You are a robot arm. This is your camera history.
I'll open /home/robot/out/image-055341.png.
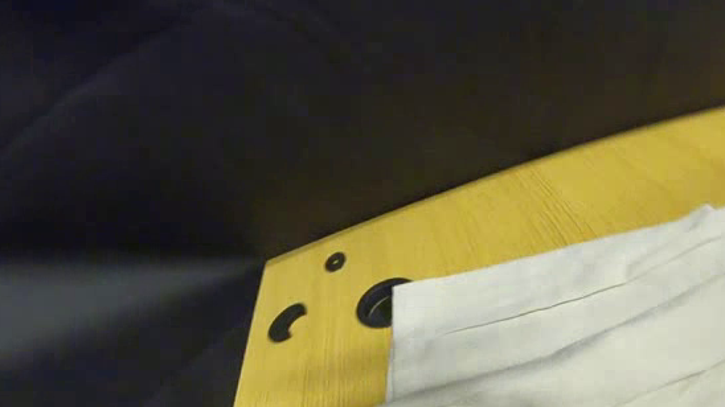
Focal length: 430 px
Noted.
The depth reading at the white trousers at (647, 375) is 0.17 m.
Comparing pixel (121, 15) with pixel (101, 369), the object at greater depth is pixel (101, 369).
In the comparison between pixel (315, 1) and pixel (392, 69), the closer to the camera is pixel (315, 1).
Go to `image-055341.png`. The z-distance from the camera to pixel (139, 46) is 0.24 m.
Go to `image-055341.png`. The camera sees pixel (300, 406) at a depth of 0.26 m.
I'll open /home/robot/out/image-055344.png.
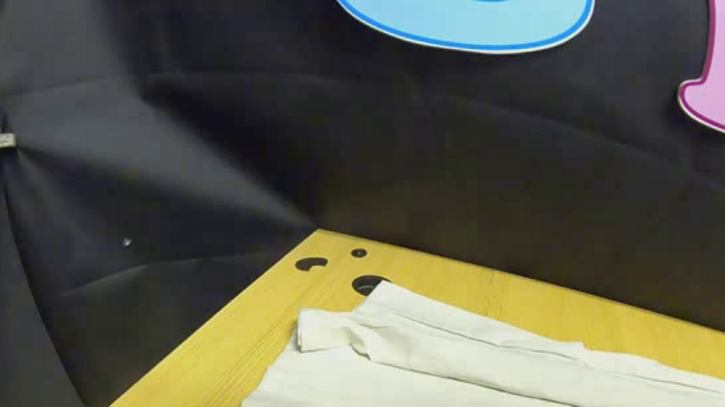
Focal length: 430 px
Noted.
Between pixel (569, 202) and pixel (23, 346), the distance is 0.82 m.
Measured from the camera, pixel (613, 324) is 0.48 m away.
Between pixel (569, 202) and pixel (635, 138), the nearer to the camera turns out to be pixel (635, 138).
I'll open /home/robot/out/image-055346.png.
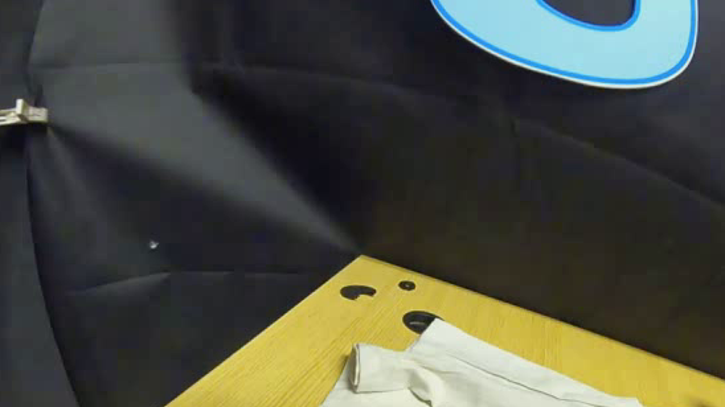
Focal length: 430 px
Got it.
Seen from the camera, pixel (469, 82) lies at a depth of 0.43 m.
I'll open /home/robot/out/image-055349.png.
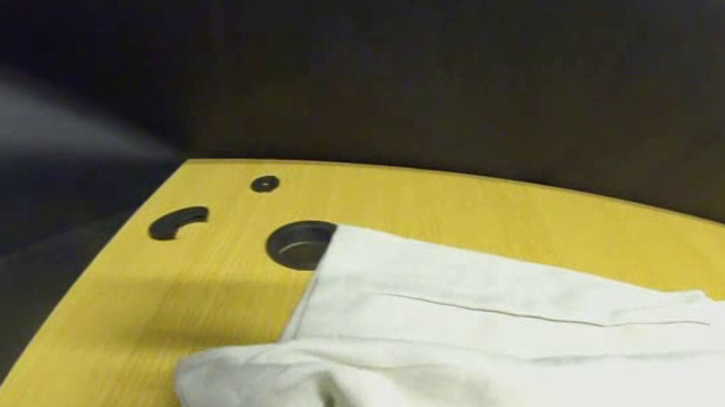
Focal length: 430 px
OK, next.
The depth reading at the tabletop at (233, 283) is 0.22 m.
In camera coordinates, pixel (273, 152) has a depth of 0.36 m.
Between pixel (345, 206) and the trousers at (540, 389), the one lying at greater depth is pixel (345, 206).
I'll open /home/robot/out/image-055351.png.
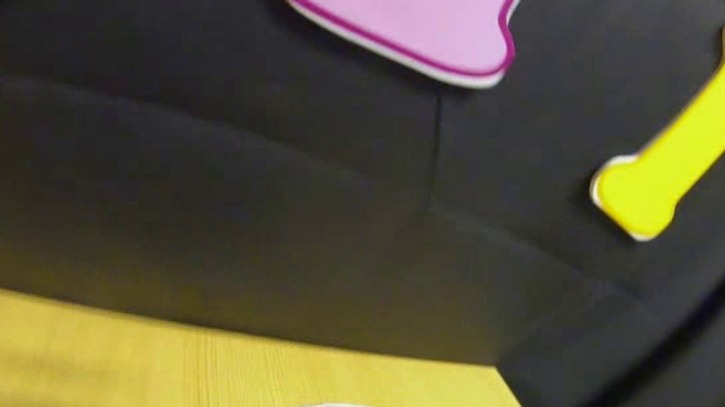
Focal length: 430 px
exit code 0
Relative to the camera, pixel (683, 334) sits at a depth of 0.49 m.
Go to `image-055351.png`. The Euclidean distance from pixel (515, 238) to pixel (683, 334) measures 0.47 m.
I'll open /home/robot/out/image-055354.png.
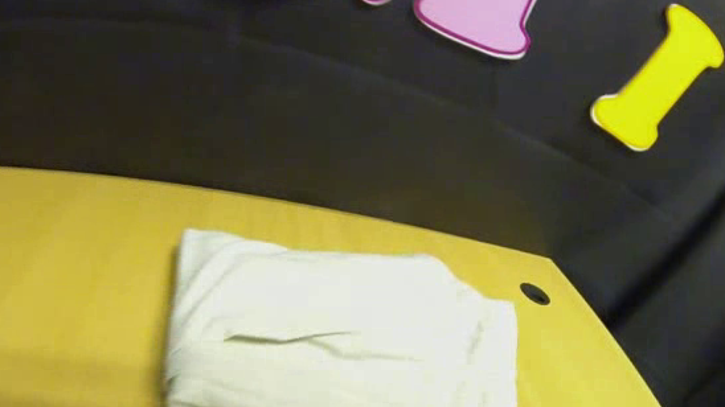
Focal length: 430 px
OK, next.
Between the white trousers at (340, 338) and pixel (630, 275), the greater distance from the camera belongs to pixel (630, 275).
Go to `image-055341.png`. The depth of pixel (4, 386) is 0.29 m.
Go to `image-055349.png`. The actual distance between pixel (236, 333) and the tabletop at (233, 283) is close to 0.04 m.
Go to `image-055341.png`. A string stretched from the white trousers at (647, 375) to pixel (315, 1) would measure 0.31 m.
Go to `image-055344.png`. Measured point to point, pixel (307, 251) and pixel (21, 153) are 0.47 m apart.
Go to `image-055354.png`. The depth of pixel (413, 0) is 0.40 m.
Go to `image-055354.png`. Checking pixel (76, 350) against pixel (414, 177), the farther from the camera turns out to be pixel (414, 177).
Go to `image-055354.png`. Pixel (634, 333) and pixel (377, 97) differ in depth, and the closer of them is pixel (377, 97).
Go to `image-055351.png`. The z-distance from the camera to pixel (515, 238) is 0.30 m.
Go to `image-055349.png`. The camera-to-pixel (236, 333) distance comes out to 0.18 m.
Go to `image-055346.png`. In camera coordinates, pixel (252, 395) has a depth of 0.30 m.
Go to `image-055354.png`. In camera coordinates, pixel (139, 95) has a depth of 0.42 m.
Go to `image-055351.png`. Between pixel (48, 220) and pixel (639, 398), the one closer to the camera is pixel (48, 220).
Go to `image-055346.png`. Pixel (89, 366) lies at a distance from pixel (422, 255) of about 0.53 m.
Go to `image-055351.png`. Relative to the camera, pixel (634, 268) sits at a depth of 0.36 m.
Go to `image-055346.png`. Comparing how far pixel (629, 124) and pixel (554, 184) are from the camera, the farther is pixel (554, 184).
